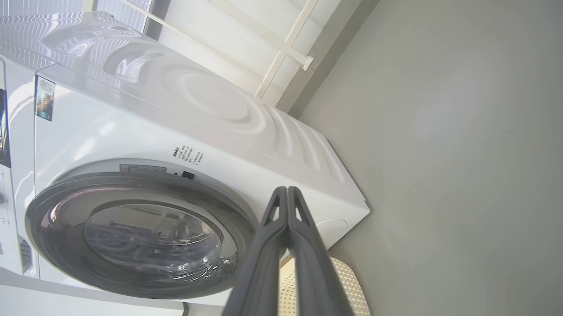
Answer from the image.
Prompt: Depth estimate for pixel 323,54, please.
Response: Approximately 108.8 centimeters.

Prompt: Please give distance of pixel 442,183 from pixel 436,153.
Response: Approximately 7.9 centimeters.

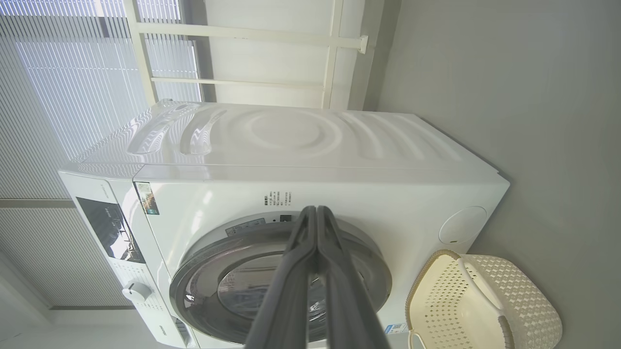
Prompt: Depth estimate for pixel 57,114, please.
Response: Approximately 123.4 centimeters.

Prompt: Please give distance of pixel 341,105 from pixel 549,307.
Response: Approximately 123.3 centimeters.

